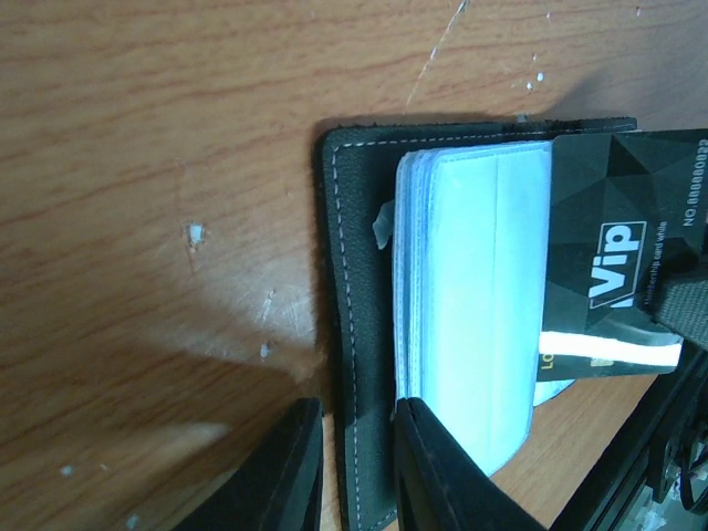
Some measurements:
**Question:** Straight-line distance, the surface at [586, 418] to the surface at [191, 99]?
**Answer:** 0.229 m

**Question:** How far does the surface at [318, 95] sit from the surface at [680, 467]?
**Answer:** 0.430 m

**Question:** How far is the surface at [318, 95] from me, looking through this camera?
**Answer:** 0.083 m

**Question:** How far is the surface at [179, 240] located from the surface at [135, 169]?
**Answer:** 0.013 m

